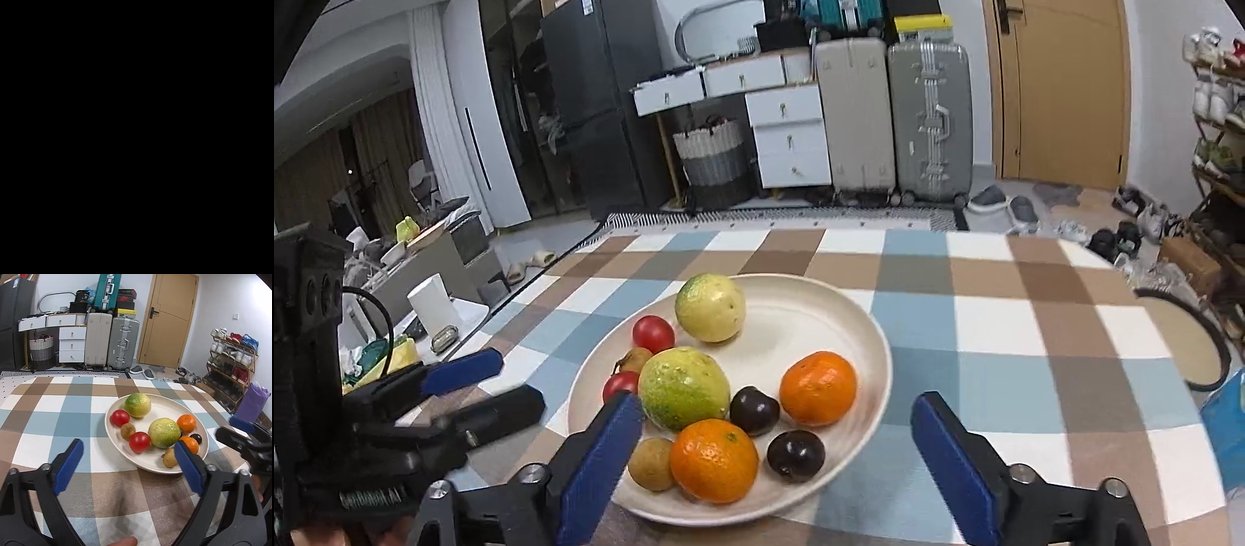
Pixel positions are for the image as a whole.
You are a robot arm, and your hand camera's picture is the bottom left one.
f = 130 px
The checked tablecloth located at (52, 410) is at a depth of 22.7 centimetres.
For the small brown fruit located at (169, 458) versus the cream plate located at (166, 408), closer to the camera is the small brown fruit.
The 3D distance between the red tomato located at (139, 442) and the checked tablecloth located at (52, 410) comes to 18.9 centimetres.
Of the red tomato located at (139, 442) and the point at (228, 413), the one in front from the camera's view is the red tomato located at (139, 442).
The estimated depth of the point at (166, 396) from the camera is 37.6 centimetres.
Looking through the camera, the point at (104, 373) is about 151.6 centimetres away.
